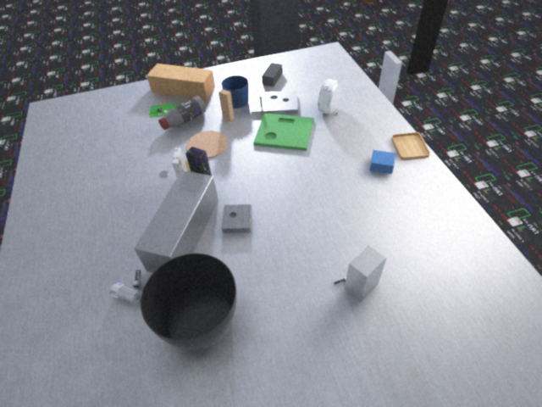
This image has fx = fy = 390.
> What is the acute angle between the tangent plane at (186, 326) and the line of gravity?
90 deg
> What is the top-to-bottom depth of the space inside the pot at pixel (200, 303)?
8.9 cm
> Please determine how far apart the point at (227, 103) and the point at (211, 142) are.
11.2 cm
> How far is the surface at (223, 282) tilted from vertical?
15 deg
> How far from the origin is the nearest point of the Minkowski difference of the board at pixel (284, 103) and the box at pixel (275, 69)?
4.5 cm
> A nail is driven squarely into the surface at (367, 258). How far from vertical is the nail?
0 deg
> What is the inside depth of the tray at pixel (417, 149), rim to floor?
0.8 cm
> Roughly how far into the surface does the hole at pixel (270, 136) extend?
0.7 cm
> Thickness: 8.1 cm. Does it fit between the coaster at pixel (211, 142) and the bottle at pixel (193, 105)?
no
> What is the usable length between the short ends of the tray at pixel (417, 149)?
8.1 cm
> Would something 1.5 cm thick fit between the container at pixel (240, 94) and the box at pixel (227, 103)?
yes
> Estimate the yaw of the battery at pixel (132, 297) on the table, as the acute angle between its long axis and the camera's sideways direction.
21 deg
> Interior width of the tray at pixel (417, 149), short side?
6.7 cm
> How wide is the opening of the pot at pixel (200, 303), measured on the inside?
14.8 cm
